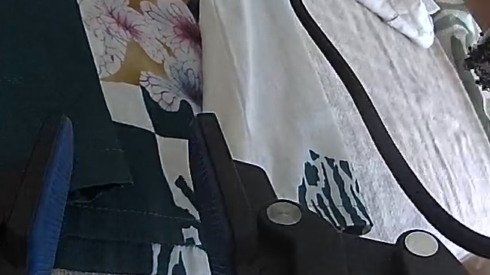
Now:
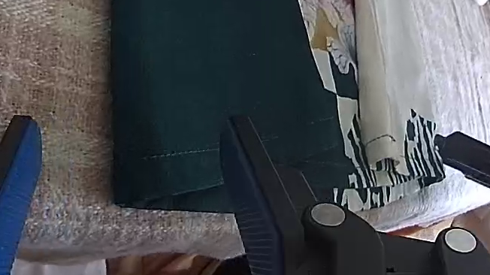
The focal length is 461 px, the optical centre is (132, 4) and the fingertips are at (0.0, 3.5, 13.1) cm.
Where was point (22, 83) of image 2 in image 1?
out of view
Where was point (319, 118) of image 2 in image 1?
[97, 148]
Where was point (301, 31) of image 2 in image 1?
[86, 58]
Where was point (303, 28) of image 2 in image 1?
[89, 56]
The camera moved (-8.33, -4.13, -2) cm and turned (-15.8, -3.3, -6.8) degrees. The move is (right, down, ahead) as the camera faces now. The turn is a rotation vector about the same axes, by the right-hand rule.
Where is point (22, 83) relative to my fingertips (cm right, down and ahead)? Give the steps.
Match in image 1: out of view, so can't triangulate
Estimated depth ≈ 12.5 cm
Right of the camera = (x − centre x) × depth / focal length = (22 − 132) × 12.5 / 461 = -3.0 cm
Down from the camera = (y − centre y) × depth / focal length = (83 − 4) × 12.5 / 461 = 2.1 cm
From the fingertips = (right, down, depth) − fingertips = (-3.0, 2.1, 12.5) − (0.0, 3.5, 13.1) = (-3.0, -1.4, -0.6) cm
If I closed now, would that point be between the fingertips? maybe
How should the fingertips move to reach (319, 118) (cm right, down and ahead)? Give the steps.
Match in image 1: (97, 148)
Lens distortion: too large to triangulate
Estimated depth ≈ 18.2 cm
Right of the camera ≈ 8.0 cm
Down from the camera ≈ 4.9 cm
From the fingertips = (right, down, depth) − fingertips = (8.0, 4.9, 18.2) − (0.0, 3.5, 13.1) = (8.0, 1.4, 5.1) cm
If I closed now, would that point be between the fingertips? no
